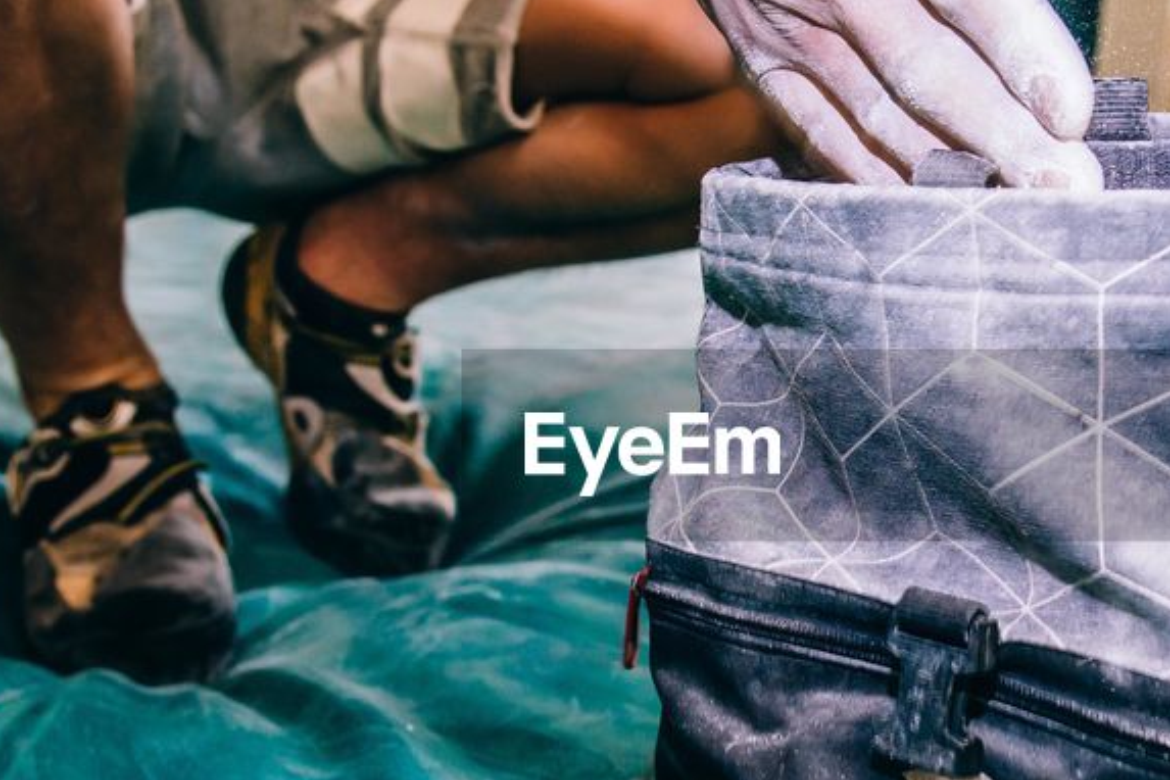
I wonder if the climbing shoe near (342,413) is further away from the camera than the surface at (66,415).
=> yes
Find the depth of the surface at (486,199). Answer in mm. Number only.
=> 1034
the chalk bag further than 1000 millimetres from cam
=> no
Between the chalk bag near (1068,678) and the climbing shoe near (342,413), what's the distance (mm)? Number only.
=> 608
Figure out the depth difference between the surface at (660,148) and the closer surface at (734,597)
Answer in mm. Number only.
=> 497
